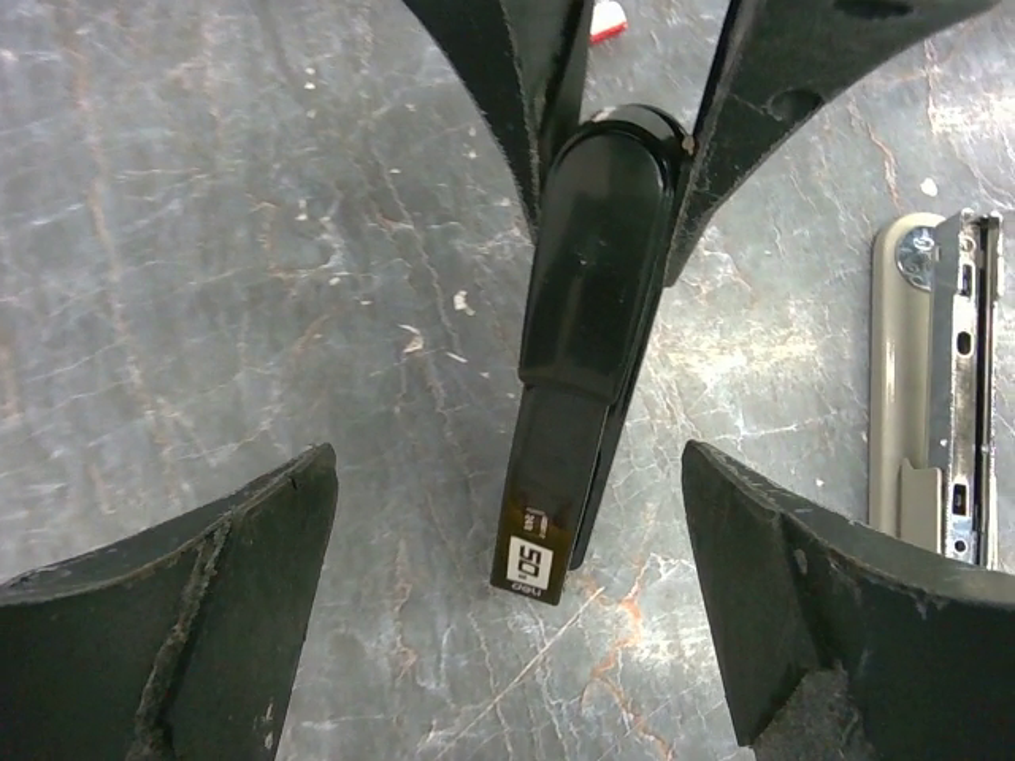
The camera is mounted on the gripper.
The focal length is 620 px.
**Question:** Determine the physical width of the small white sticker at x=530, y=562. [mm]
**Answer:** 13 millimetres.

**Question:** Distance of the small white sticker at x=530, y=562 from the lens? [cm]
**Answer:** 18.8 centimetres.

